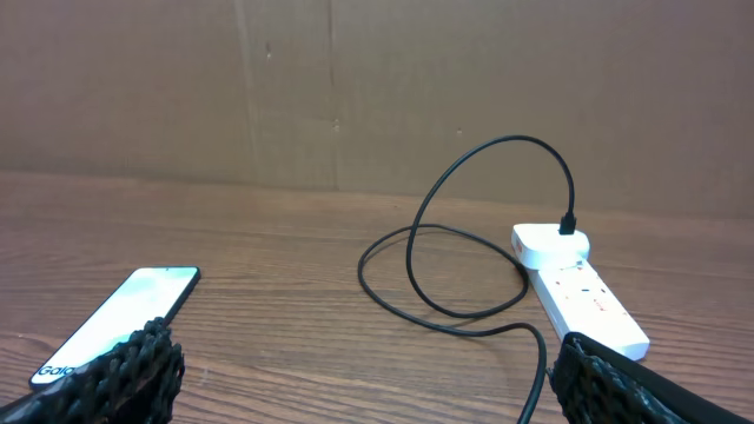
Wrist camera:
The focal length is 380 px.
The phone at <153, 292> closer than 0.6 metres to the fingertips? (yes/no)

Yes.

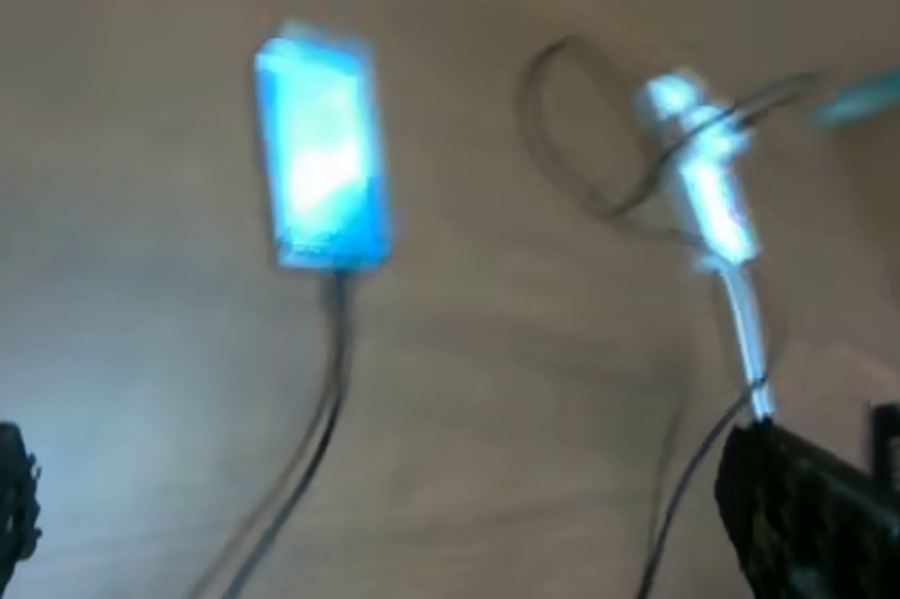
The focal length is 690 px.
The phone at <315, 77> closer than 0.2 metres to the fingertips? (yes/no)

No.

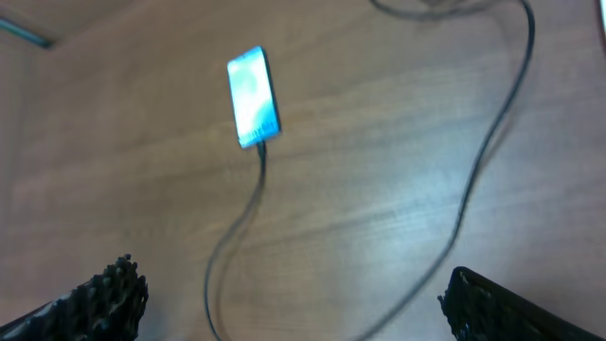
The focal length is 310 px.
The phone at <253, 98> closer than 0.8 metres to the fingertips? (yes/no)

Yes.

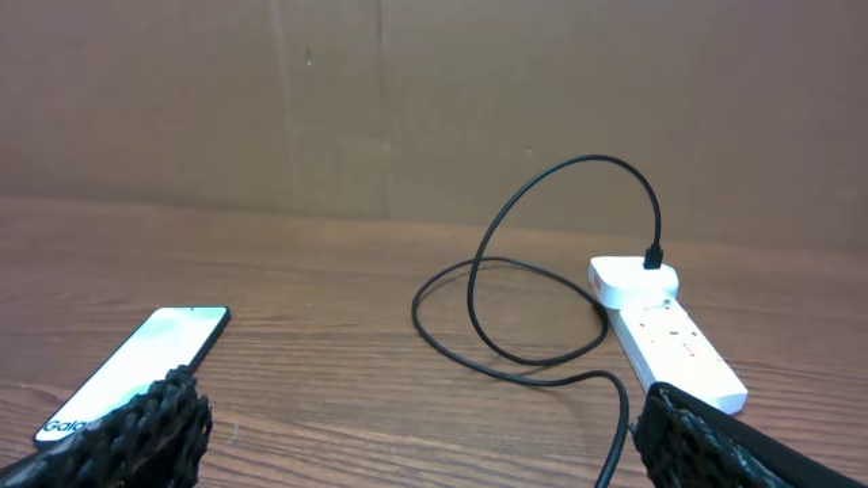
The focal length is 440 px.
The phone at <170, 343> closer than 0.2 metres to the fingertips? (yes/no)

No.

